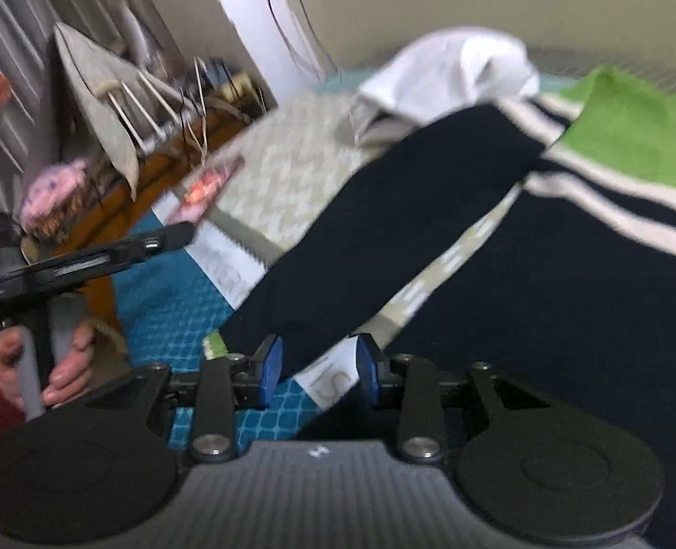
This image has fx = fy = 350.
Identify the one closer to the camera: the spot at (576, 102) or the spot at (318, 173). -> spot at (576, 102)
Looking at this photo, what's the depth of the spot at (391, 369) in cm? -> 9.6
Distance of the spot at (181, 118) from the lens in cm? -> 66.1
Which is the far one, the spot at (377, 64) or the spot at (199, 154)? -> spot at (199, 154)
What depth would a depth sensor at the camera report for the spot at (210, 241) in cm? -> 35.3
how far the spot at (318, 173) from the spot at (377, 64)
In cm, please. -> 35.4
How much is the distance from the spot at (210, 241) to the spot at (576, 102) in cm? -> 38.8
